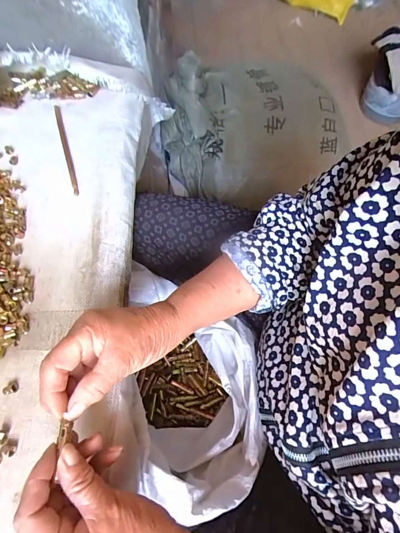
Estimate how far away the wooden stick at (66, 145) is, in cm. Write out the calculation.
Edge pixels: (55, 104), (77, 195)
Physical size ≈ 13.4 cm
Size in pixels = √((77 - 55)² + (195 - 104)²) = 94 px
Focal length ≈ 300 px
Distance from the camera = focal length · physical size / size in pixels = 300 · 13.4 / 94 = 42.8 cm
